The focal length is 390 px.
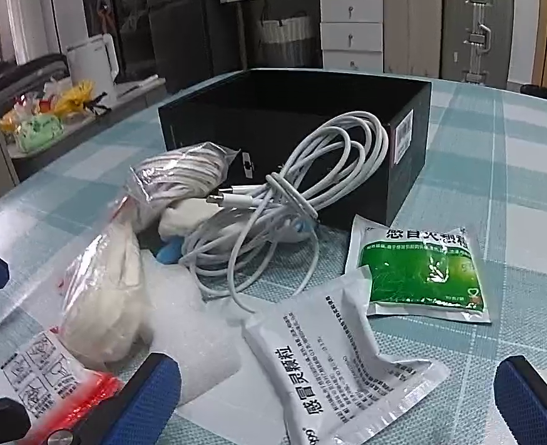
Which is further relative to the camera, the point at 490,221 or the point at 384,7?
the point at 384,7

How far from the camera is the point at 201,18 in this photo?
2.136 m

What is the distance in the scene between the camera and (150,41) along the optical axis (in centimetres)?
256.3

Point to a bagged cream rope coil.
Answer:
(112, 301)

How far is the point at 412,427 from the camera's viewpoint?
0.420 feet

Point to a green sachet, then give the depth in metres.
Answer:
[419,270], 0.187 metres

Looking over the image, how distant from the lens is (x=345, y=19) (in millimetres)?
1807

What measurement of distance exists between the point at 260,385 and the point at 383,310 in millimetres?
70

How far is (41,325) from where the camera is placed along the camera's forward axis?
7.97 inches

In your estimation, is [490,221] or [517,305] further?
[490,221]

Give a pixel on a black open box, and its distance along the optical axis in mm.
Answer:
[294,101], 338 mm

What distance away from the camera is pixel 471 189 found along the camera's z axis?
269mm

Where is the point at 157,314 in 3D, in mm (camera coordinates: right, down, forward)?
(-54, 41, 167)

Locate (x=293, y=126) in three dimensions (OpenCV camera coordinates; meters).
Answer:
(0.011, -0.056, 0.218)

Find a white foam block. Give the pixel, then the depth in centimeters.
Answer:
[200, 345], 15.1 centimeters

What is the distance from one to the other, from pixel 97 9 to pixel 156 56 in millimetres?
845

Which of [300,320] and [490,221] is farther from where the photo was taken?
[490,221]

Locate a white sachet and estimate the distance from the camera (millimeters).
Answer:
(344, 383), 146 millimeters

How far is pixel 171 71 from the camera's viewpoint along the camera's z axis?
2.464 meters

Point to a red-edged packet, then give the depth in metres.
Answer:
[37, 377], 0.141 metres

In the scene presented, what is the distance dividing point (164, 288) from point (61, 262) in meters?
0.131

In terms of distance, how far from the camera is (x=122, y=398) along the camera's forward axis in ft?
0.282

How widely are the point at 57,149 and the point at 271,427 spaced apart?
0.979 metres
